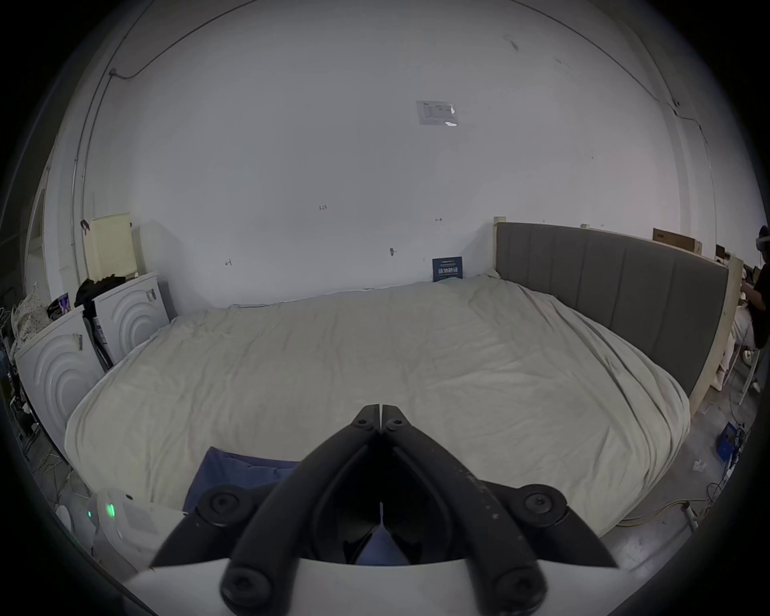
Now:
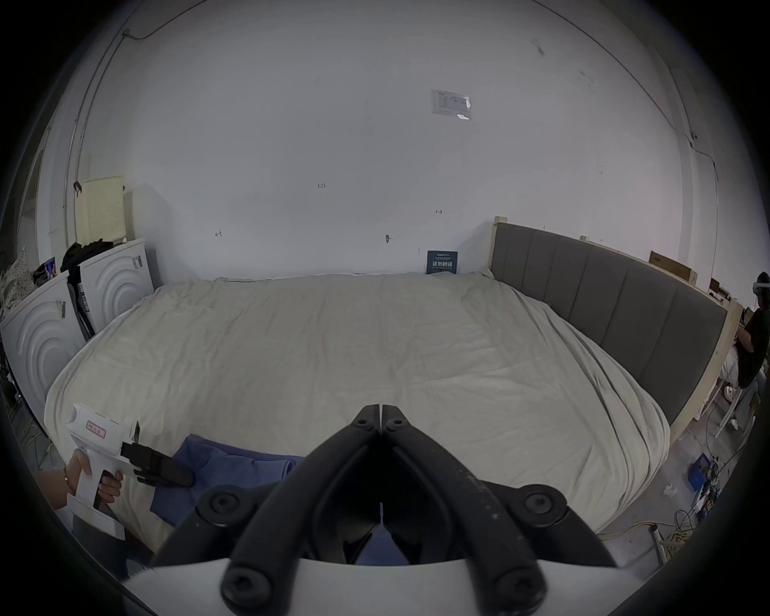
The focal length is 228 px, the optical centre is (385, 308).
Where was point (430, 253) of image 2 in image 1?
[434, 261]
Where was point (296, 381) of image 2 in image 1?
[314, 393]
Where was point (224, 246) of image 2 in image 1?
[235, 274]
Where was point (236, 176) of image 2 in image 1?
[239, 206]
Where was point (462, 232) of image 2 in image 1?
[463, 237]
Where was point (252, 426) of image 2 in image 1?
[275, 437]
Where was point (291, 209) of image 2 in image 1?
[296, 233]
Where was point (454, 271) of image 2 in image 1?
[460, 276]
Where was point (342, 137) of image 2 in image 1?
[336, 159]
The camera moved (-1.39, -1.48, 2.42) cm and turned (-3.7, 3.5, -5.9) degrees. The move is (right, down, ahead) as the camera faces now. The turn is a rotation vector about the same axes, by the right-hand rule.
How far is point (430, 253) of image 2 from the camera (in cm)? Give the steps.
Same point in image 1: (434, 261)
Lens distortion: small
Corrected for the turn = (434, 261) rotated by (3.7, -3.5, 5.9) degrees = (426, 251)
Disparity in x = 426 - 430 = -4 px, too small to triangulate
Depth ≈ 120.3 cm
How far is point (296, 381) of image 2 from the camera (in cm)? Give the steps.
Same point in image 1: (314, 393)
Lens distortion: too large to triangulate
Depth ≈ 43.0 cm
